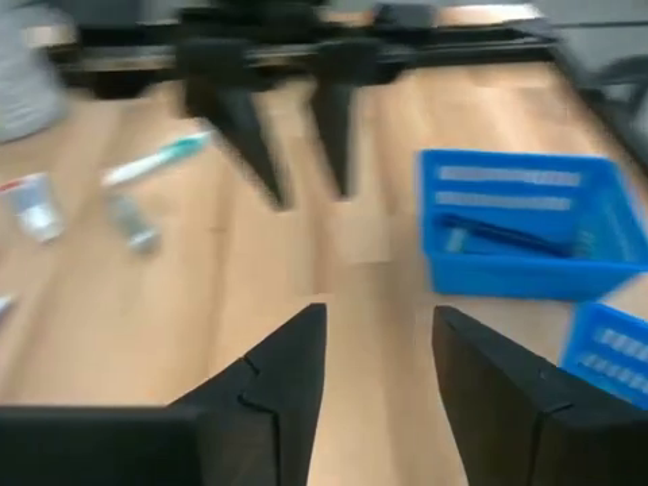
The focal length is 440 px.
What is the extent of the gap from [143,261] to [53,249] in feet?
0.27

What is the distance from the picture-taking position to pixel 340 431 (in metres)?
0.26

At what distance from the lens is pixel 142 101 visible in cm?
51.6

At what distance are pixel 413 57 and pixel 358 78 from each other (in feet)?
1.17

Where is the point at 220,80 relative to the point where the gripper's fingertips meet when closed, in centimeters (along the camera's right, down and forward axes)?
(-6.2, -9.1, 8.9)

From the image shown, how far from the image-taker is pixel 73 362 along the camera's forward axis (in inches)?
11.89

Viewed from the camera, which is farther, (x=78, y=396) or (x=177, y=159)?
(x=177, y=159)

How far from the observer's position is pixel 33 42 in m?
0.46

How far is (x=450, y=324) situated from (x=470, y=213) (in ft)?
0.99

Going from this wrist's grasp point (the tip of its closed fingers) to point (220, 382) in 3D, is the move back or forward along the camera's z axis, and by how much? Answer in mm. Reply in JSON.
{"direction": "back", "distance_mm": 41}

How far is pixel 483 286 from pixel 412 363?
76 millimetres

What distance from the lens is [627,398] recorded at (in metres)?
0.26

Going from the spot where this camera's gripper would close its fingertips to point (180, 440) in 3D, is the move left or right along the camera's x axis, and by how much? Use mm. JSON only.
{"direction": "left", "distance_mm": 28}

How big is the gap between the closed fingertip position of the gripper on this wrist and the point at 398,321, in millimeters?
209

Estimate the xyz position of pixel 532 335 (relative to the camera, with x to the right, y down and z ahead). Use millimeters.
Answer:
(146, 65, 298)

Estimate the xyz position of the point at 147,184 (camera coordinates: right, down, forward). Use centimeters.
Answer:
(-16.4, -5.5, 42.0)

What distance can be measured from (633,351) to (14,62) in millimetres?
570

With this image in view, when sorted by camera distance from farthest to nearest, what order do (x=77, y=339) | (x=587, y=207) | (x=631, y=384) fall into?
(x=587, y=207) → (x=77, y=339) → (x=631, y=384)

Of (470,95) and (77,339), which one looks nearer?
(77,339)

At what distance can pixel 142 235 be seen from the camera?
36.2 centimetres

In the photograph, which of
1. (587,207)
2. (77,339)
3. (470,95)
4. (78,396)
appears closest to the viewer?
(78,396)

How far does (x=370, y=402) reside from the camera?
10.78 inches

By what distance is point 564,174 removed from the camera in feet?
1.13

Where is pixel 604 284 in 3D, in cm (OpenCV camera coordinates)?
(18.9, 2.8, 28.4)

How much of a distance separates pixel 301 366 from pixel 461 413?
3.5cm

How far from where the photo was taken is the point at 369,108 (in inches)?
19.35

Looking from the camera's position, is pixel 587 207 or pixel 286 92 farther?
pixel 286 92
